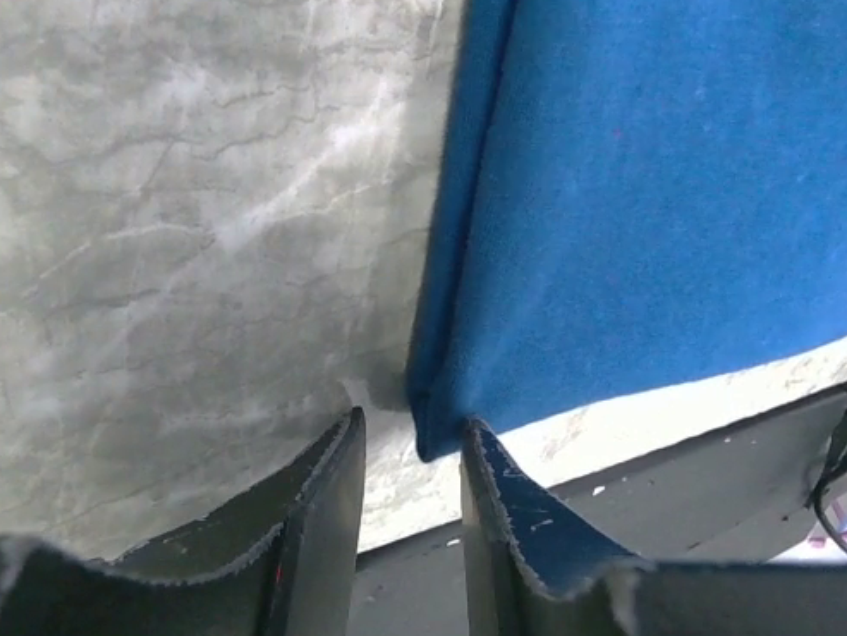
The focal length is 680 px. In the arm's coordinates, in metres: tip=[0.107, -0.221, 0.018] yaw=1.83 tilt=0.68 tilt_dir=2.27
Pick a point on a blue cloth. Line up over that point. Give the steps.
Blue cloth: pixel (713, 143)
Where the gripper would land: (387, 405)
Gap right in the image ≈ 0.090 m
Gap up in the image ≈ 0.047 m
Image right, in the arm's axes = (cos(yaw), sin(yaw)) = (cos(1.83), sin(1.83)) = (-0.256, 0.967)
Image up, in the arm's axes = (-sin(yaw), cos(yaw)) = (-0.967, -0.256)
Move = gap right · image right + gap up · image up = 0.090 · (-0.256, 0.967) + 0.047 · (-0.967, -0.256) = (-0.068, 0.075) m
Target = tip + move = (0.107, -0.221) + (-0.068, 0.075) = (0.039, -0.146) m
Distance to move = √((-0.068)² + 0.075²) = 0.101 m
Lined up to begin with (within 0.02 m)? 0.101 ≥ 0.02, so no
